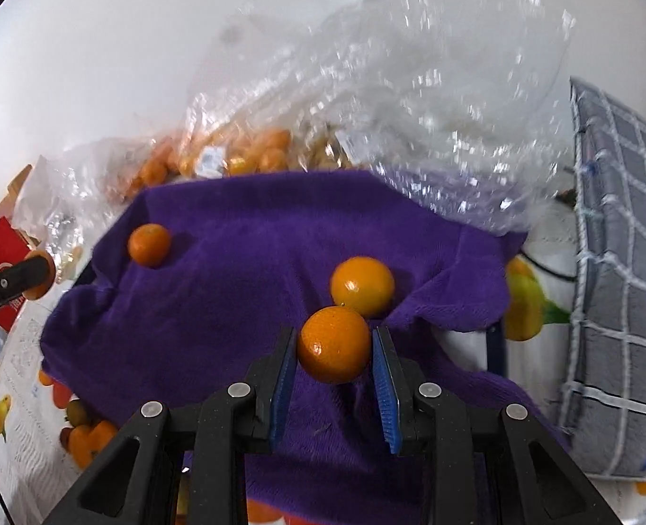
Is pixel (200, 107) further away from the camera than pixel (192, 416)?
yes

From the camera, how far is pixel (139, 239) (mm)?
218 mm

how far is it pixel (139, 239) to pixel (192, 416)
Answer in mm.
202 mm

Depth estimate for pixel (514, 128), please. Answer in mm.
153 mm

